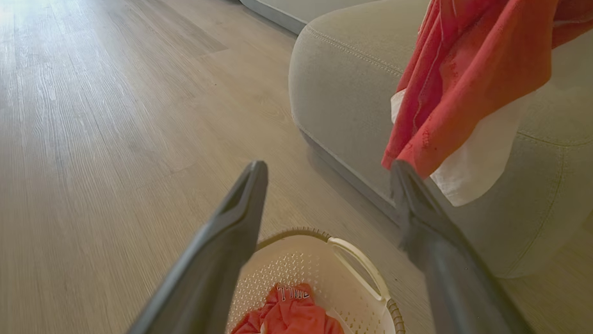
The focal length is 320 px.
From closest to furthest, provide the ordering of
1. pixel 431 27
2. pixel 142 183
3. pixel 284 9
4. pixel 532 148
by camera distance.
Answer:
1. pixel 431 27
2. pixel 532 148
3. pixel 142 183
4. pixel 284 9

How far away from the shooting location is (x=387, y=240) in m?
0.631

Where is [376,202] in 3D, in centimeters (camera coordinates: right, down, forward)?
(15.5, 7.0, 60.6)

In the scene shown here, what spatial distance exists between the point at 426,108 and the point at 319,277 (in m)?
0.380

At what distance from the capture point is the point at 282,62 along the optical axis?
3.952 feet

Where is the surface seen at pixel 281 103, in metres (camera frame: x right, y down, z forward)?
(-0.048, -0.202, 1.003)

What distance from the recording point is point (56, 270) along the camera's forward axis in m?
0.633

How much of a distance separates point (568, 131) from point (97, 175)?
92.4cm

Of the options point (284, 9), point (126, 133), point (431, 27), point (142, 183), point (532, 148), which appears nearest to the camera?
point (431, 27)

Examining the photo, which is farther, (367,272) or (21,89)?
(21,89)

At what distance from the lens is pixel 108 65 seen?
1.235m

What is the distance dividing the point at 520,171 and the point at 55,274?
77.2cm

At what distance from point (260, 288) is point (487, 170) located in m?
0.386

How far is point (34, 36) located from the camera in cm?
148.2

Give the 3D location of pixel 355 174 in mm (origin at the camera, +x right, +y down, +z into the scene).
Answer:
(113, 14, 600)

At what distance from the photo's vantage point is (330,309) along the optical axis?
52.5 cm

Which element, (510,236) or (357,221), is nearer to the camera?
(510,236)

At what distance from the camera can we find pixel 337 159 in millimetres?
638

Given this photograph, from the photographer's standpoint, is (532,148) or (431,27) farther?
(532,148)

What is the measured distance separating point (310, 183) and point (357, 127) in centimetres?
24.1

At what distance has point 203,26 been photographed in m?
1.515

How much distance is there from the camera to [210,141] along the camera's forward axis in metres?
0.877

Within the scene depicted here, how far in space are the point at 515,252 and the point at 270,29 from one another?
4.526 feet
